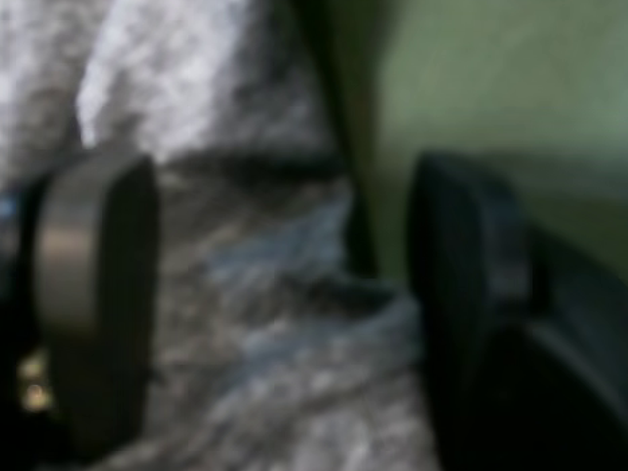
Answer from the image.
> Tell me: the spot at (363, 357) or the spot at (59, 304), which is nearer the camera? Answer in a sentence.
The nearer to the camera, of the spot at (363, 357) and the spot at (59, 304), is the spot at (59, 304).
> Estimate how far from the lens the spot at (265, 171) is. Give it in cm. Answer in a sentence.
Looking through the camera, the spot at (265, 171) is about 11.2 cm away.
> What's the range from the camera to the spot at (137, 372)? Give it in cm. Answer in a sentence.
The spot at (137, 372) has a depth from the camera of 9.7 cm.
